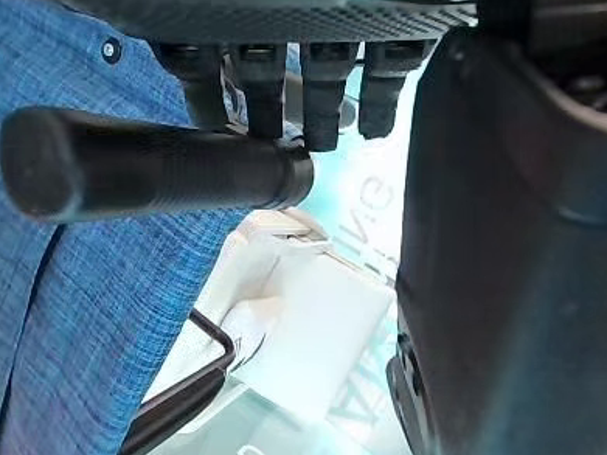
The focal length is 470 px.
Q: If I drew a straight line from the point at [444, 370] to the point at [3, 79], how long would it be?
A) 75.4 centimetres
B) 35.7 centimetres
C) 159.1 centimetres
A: B) 35.7 centimetres
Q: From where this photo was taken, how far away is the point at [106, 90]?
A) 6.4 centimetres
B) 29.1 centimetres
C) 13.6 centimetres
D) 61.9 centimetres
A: B) 29.1 centimetres
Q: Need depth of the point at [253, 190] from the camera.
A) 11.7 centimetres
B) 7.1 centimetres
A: A) 11.7 centimetres
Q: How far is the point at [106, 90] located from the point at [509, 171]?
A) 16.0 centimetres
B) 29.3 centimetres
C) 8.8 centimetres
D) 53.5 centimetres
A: B) 29.3 centimetres
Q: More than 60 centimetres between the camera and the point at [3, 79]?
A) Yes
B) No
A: B) No
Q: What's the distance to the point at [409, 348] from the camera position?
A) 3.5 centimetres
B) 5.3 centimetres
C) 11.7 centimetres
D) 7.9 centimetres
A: D) 7.9 centimetres
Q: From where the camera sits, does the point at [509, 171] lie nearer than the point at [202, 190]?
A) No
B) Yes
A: B) Yes
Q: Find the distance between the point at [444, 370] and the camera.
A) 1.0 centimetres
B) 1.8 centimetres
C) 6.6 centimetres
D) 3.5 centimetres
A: C) 6.6 centimetres
